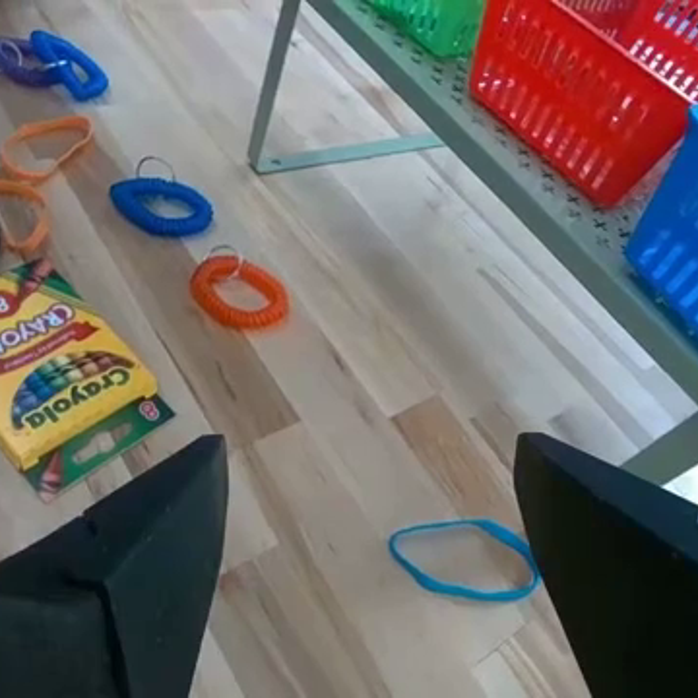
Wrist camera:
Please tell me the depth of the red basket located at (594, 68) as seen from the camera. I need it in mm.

Looks like 238 mm.

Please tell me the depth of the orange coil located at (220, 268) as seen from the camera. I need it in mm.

Looks like 370 mm.

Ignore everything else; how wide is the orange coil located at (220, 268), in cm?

About 5.8 cm.

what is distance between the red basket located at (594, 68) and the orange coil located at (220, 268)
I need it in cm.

Straight line: 22.0 cm.

